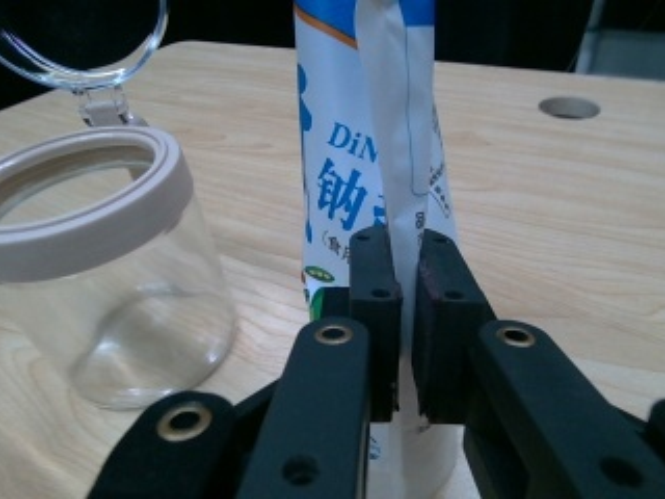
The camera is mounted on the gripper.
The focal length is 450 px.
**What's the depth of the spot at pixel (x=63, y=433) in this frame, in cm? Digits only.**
19.0

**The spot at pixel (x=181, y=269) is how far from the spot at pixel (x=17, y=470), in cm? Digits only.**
10.1

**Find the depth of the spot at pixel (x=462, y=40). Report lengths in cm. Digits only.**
152.6

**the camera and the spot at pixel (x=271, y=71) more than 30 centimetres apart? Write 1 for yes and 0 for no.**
1

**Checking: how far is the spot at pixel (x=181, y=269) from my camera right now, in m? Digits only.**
0.173

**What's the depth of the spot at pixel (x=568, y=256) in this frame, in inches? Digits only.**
9.2

